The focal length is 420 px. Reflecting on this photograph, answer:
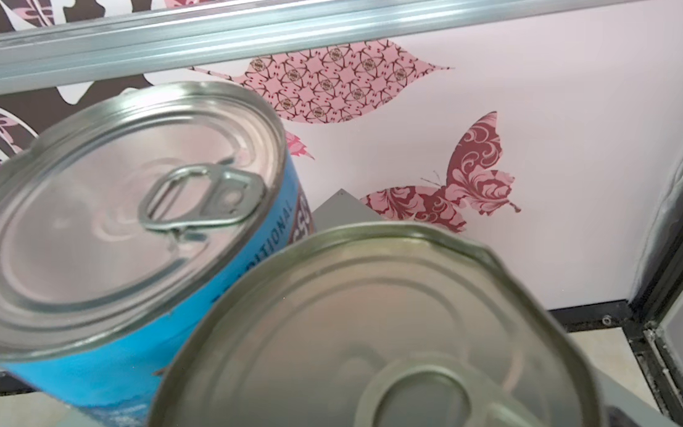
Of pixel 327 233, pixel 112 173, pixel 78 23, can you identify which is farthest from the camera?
pixel 78 23

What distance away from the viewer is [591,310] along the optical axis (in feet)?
1.779

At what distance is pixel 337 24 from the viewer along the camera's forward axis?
0.279 metres

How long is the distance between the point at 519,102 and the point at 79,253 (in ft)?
1.164

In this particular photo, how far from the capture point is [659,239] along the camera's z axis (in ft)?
1.528

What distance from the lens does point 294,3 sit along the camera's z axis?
0.910ft

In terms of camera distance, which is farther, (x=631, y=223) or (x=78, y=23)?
(x=631, y=223)

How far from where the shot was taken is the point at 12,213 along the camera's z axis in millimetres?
115

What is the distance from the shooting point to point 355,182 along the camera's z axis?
0.435m

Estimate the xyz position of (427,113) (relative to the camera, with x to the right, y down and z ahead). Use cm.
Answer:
(8.0, -8.7, 37.1)

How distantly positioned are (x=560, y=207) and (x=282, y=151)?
0.434 m

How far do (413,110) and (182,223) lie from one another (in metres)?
0.301

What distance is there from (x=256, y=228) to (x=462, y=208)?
1.298ft

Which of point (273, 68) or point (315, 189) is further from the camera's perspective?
point (315, 189)

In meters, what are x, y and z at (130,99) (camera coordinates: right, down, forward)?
(-0.065, -0.034, 0.138)

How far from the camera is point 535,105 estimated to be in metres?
0.360

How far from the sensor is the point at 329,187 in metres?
0.439

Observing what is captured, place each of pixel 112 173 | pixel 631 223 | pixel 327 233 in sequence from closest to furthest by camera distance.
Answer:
1. pixel 327 233
2. pixel 112 173
3. pixel 631 223

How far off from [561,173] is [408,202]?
6.56 inches

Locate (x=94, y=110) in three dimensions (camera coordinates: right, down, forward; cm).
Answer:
(-7.5, -3.0, 13.8)

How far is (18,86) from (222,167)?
0.949 feet

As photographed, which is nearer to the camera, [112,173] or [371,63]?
[112,173]

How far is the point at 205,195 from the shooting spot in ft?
0.350
